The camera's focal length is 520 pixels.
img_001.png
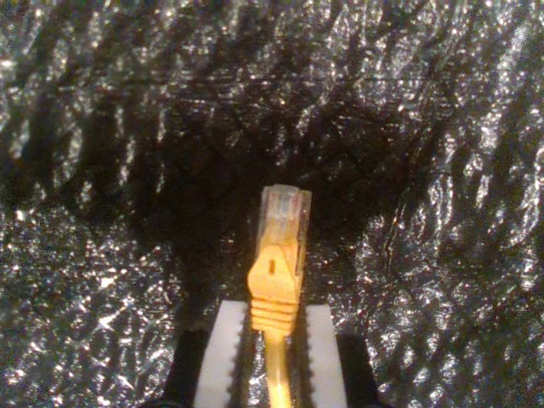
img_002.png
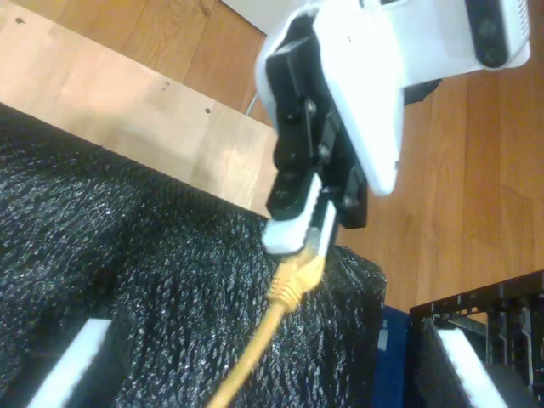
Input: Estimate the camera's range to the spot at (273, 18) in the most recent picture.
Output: 189.8 cm
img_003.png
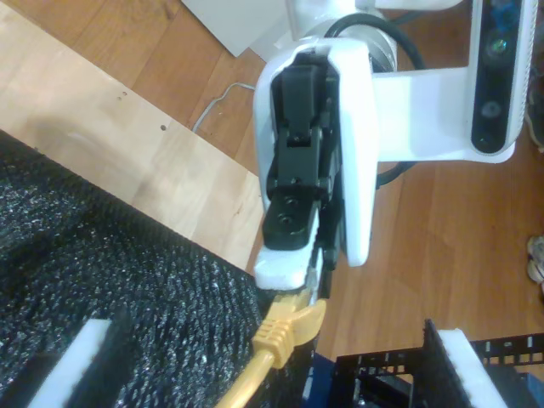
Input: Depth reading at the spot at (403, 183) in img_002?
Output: 192.5 cm
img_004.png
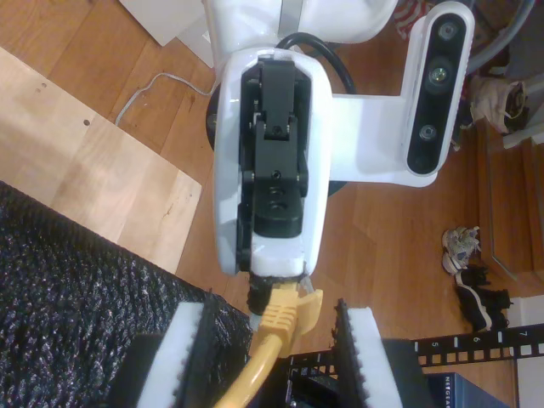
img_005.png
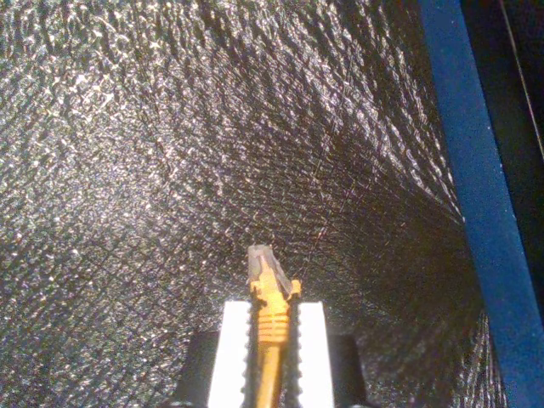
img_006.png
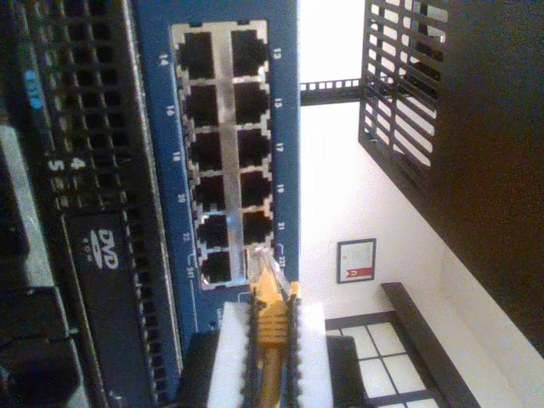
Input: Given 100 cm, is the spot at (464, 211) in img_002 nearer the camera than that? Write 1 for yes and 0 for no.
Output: 0
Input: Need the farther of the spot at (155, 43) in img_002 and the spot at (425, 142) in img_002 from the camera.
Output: the spot at (425, 142) in img_002
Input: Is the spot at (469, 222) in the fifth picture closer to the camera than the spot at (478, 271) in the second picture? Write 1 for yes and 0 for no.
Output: 1
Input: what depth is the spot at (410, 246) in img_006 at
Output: 443.2 cm
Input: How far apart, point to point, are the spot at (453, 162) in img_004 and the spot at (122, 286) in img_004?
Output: 304.4 cm
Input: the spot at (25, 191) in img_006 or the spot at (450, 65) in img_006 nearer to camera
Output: the spot at (25, 191) in img_006
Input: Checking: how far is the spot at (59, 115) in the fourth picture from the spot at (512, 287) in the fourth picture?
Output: 292.1 cm
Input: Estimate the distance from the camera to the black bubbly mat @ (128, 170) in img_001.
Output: 12.4 cm
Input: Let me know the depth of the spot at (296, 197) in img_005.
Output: 32.9 cm
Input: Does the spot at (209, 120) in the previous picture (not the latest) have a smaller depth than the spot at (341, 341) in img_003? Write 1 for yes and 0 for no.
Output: 1
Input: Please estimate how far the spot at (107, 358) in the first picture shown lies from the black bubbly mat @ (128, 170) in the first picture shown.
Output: 5.6 cm
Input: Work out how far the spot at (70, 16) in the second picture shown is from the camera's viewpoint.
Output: 157.2 cm
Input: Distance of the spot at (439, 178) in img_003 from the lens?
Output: 242.5 cm
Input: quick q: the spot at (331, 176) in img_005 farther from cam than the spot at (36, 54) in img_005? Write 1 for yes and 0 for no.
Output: 1
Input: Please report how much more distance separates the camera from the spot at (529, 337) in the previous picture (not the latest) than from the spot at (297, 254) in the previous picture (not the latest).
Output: 8.1 cm
